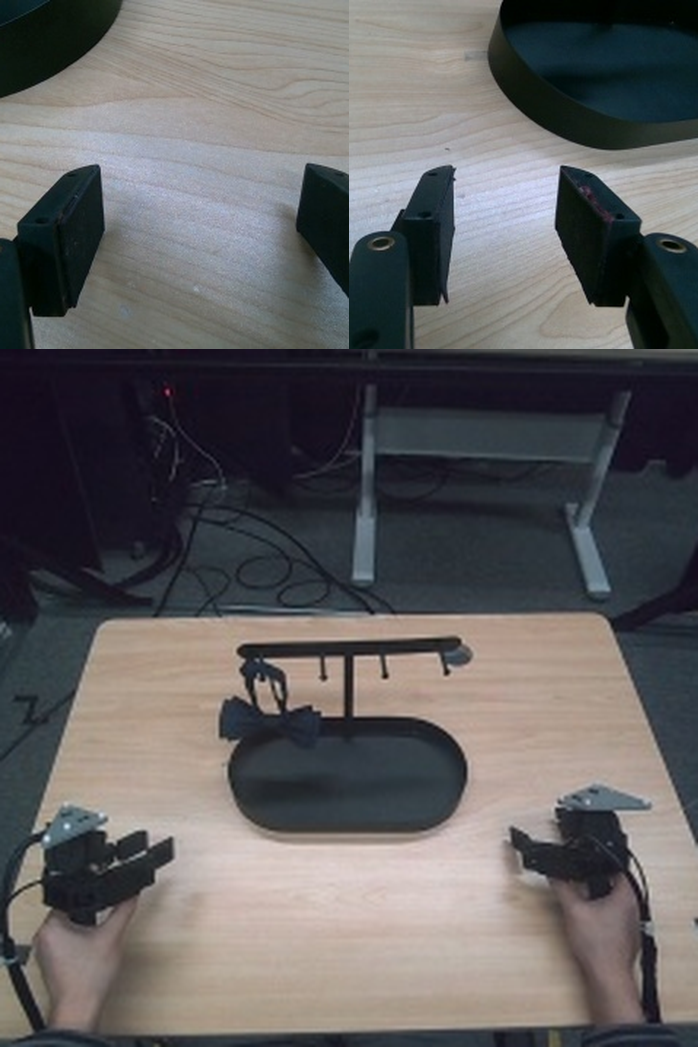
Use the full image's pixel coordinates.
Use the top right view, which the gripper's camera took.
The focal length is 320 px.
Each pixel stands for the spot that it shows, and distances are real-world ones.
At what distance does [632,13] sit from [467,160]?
26.6cm

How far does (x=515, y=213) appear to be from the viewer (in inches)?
6.77

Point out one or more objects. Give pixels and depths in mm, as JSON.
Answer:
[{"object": "black oval metal tray", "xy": [575, 120], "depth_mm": 203}]

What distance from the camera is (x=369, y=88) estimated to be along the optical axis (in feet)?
0.591

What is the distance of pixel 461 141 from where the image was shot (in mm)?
184

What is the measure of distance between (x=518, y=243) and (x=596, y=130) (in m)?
0.091

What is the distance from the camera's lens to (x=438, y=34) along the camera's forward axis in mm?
231

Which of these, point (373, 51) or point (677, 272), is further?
point (373, 51)

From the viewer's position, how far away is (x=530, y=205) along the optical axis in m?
0.178

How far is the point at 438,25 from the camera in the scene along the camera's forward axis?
0.237 metres

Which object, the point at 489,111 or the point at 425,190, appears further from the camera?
the point at 489,111

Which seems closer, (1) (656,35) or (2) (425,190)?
(2) (425,190)

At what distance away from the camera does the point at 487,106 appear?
0.208 m

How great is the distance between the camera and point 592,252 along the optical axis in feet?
0.269

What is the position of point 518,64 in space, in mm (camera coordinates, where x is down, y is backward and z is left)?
(-69, -200, 4)

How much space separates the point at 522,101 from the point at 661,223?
11.5 cm

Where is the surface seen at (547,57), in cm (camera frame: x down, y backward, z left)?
(-9.3, -25.7, -1.8)
